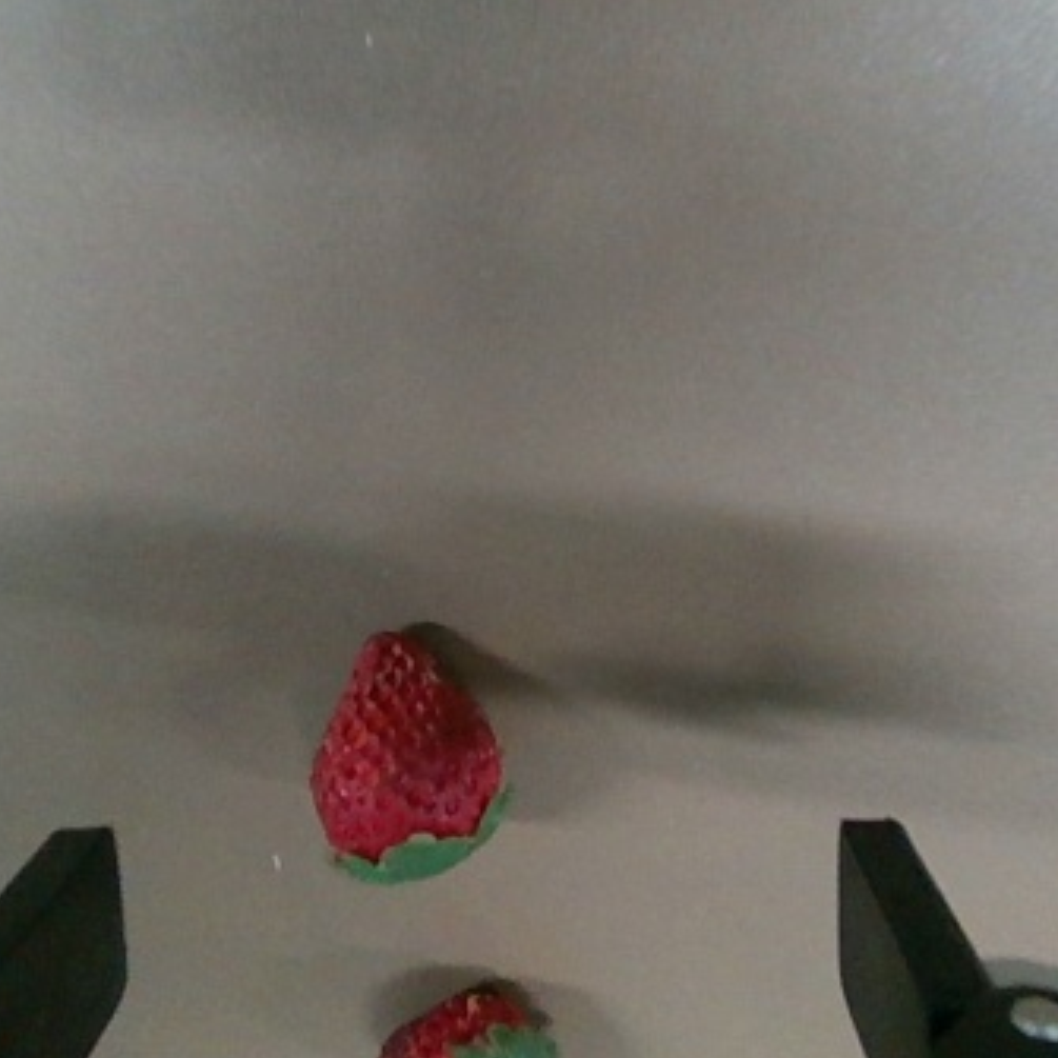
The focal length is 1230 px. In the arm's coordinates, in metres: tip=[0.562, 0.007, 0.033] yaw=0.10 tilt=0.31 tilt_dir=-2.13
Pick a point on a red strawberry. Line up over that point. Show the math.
Red strawberry: at (405, 778)
Where the gripper would land: (543, 682)
Error right in the picture ≈ -0.017 m
Error up in the picture ≈ -0.004 m
Picture right, in the arm's axes = (cos(yaw), sin(yaw)) = (cos(0.10), sin(0.10)) = (0.995, 0.100)
Picture up, in the arm's axes = (-sin(yaw), cos(yaw)) = (-0.100, 0.995)
Move = error right × picture right + error up × picture up = -0.017 × (0.995, 0.100) + (-0.004) × (-0.100, 0.995) = (-0.017, -0.006) m
Goal = tip + move = (0.562, 0.007) + (-0.017, -0.006) = (0.545, 0.001) m
Length of the move = √((-0.017)² + (-0.006)²) = 0.018 m
Lined up already (within 0.02 m)? 0.018 < 0.02, so yes
